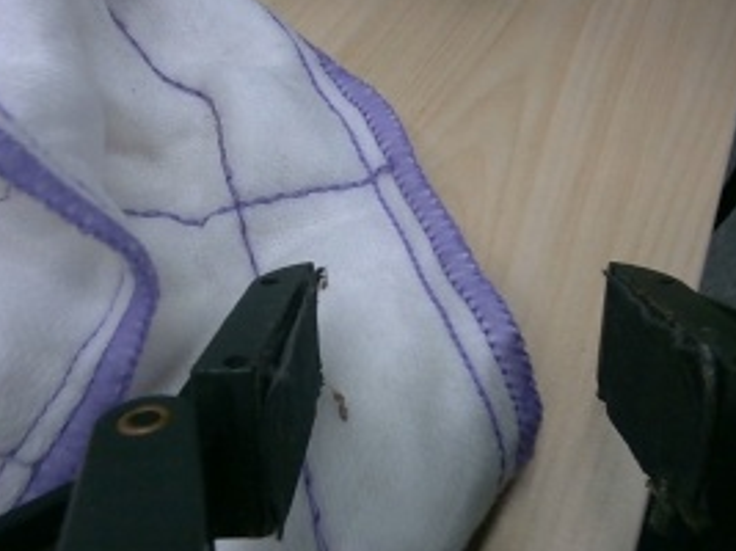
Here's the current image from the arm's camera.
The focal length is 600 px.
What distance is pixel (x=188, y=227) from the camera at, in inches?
That's 5.3 inches.
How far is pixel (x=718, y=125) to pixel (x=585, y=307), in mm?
It comes to 77 millimeters.
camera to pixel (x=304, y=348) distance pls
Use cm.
Its depth is about 8.8 centimeters.
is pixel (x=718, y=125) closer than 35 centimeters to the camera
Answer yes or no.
Yes
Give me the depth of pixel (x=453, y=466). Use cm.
11.0 centimeters.
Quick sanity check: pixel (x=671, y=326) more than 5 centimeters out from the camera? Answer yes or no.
Yes
